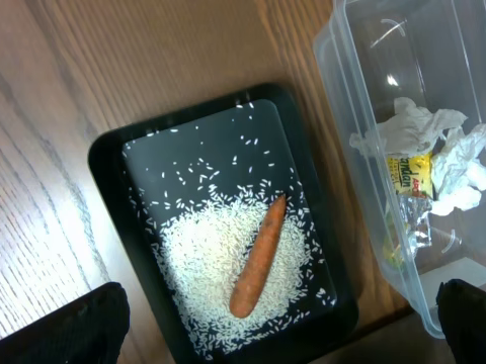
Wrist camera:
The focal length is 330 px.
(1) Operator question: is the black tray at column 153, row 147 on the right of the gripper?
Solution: nope
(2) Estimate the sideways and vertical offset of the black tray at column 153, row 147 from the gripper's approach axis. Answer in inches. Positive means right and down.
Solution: (-4.9, 1.5)
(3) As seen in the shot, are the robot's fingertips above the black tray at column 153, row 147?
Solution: nope
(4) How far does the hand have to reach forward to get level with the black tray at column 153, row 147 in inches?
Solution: 9.1
